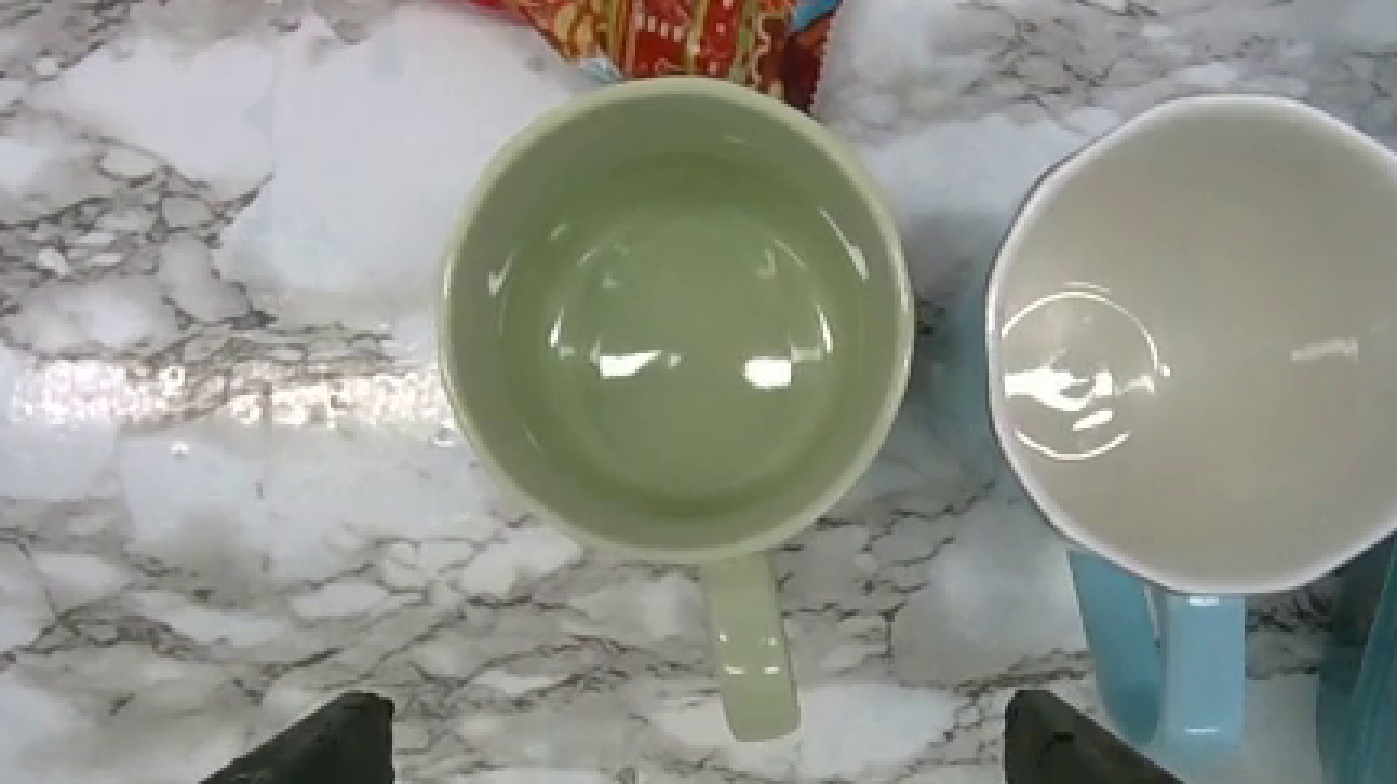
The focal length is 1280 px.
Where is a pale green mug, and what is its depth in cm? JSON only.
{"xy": [679, 289], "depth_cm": 31.3}
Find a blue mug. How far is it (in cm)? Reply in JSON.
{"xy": [1210, 357], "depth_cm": 26.7}
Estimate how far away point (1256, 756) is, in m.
0.328
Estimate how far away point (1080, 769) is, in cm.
11.5
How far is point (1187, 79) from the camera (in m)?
0.313
